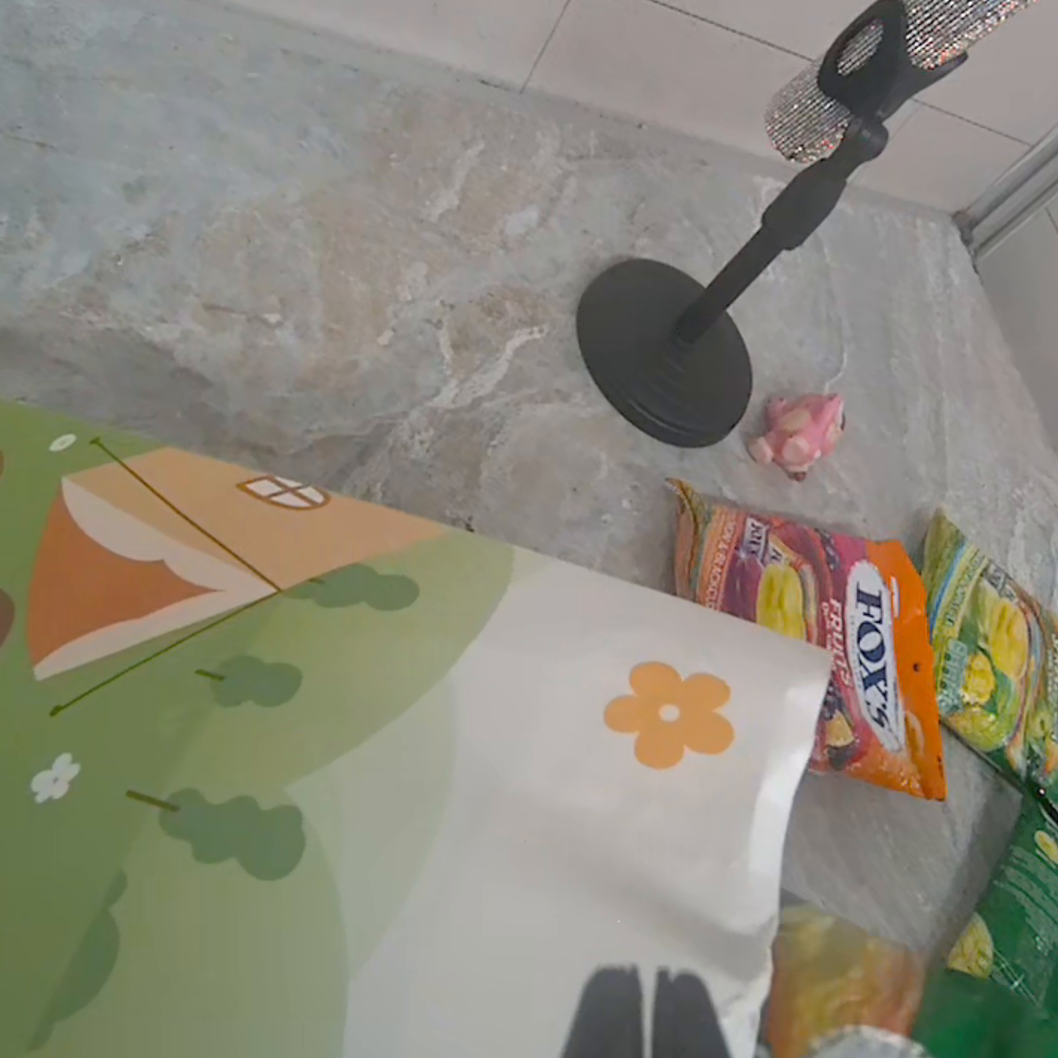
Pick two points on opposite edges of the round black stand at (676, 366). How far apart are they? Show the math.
Physical size ≈ 11.3 cm
Endpoints: (593, 280), (733, 426)
Size in pixels = √((733 - 593)² + (426 - 280)²) = 202 px
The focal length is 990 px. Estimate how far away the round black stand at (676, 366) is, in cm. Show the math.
Distance from the camera = focal length × physical size / size in pixels = 990 × 11.3 / 202 = 55.4 cm
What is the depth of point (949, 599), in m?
0.58
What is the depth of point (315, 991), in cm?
15.3
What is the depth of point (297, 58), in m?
0.55
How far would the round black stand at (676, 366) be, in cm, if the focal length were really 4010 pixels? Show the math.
Distance from the camera = focal length × physical size / size in pixels = 4010 × 11.3 / 202 = 224.3 cm
